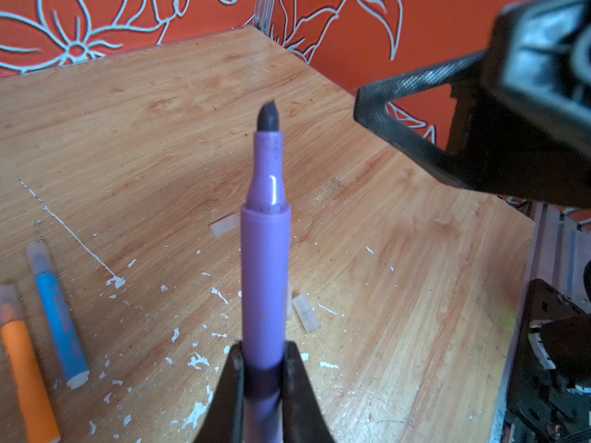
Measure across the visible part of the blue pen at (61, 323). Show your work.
Physical span ≈ 13.3 cm
Edges: (36, 242), (80, 386)
Span in the image = √((80 − 36)² + (386 − 242)²) = 151 px
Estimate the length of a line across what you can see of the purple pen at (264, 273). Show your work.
Physical span ≈ 1.3 cm
Edges: (241, 272), (287, 274)
Span in the image = √((287 − 241)² + (274 − 272)²) = 46 px
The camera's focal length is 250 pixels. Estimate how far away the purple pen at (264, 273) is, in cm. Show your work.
Distance from the camera = focal length × physical span ÷ span in the image = 250 × 1.3 ÷ 46 = 7.1 cm
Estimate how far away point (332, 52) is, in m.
0.610
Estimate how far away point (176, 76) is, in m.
0.454
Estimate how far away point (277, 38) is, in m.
0.692
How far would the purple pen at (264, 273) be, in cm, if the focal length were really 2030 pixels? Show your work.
Distance from the camera = focal length × physical span ÷ span in the image = 2030 × 1.3 ÷ 46 = 57.4 cm
